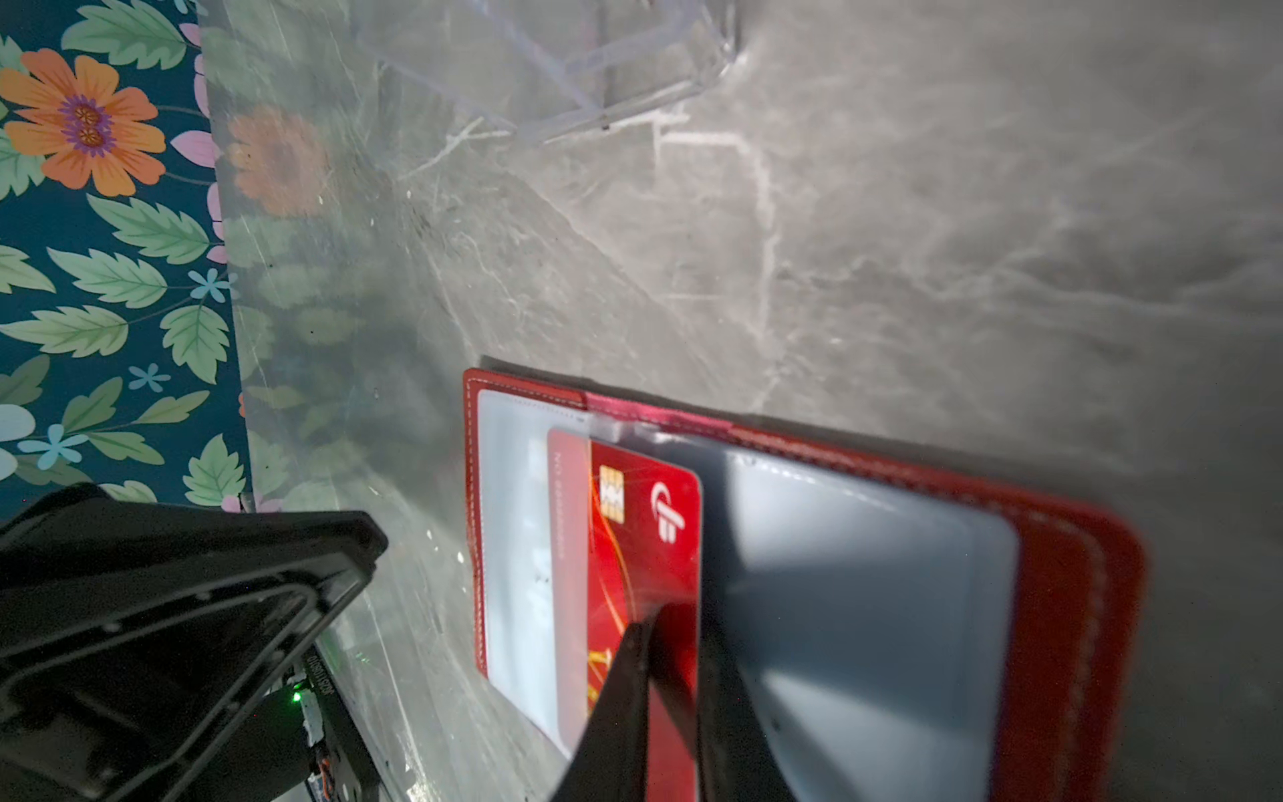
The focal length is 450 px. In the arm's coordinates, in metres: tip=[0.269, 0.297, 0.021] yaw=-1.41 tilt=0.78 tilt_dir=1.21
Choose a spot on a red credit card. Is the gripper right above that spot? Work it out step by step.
Red credit card: pixel (625, 548)
Spot straight below the gripper: (674, 637)
Gap right in the picture ≈ -0.016 m
Gap up in the picture ≈ 0.014 m
Picture right, in the arm's axes = (cos(yaw), sin(yaw)) = (cos(-1.41), sin(-1.41)) = (0.160, -0.987)
Picture up, in the arm's axes = (-sin(yaw), cos(yaw)) = (0.987, 0.160)
Move = gap right * picture right + gap up * picture up = -0.016 * (0.160, -0.987) + 0.014 * (0.987, 0.160) = (0.011, 0.018) m
New position = tip + move = (0.269, 0.297) + (0.011, 0.018) = (0.280, 0.315) m
Length of the move = sqrt(0.011^2 + 0.018^2) = 0.021 m
Lined up (within 0.02 m)? 0.021 >= 0.02, so no
